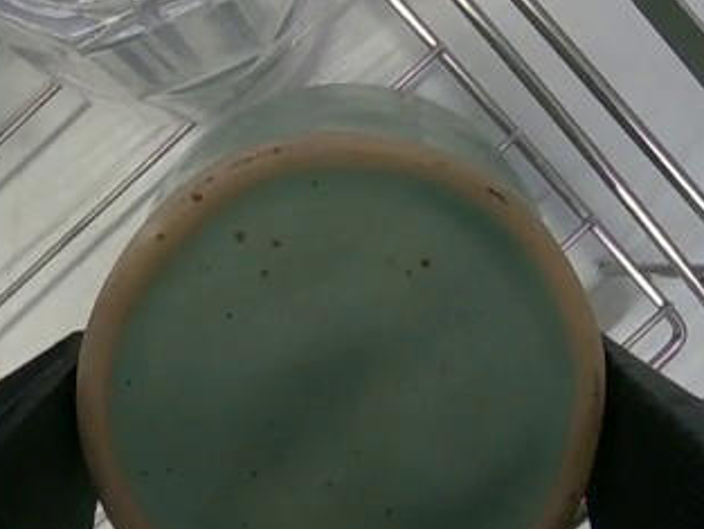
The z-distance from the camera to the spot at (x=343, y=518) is 4.8in.
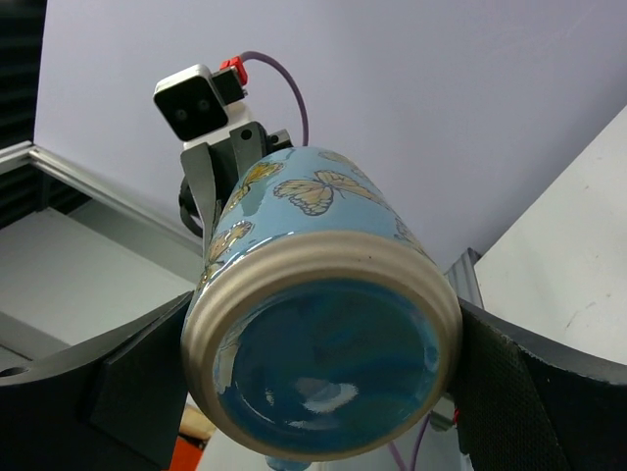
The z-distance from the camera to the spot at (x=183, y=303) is 4.9in.
